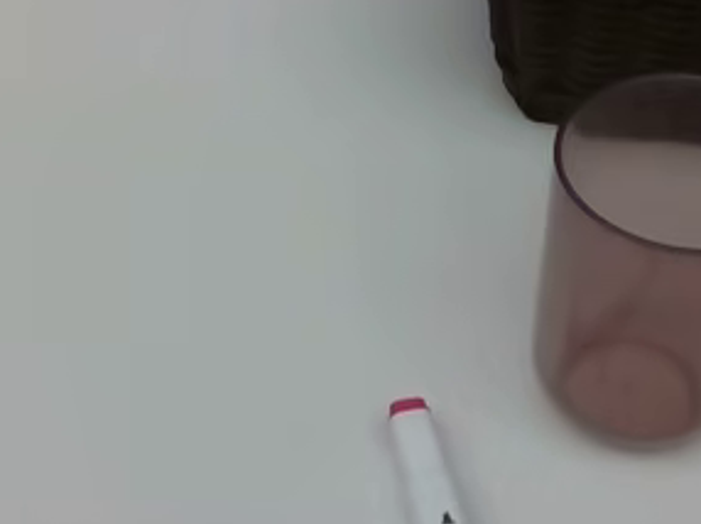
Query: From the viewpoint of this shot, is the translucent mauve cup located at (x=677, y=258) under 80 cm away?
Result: Yes.
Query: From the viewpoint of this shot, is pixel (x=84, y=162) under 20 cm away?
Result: No.
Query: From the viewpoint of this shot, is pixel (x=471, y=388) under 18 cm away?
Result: No.
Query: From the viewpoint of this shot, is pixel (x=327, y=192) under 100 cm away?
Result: Yes.
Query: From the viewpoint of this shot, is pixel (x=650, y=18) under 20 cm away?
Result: No.
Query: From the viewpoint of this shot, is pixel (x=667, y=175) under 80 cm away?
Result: Yes.
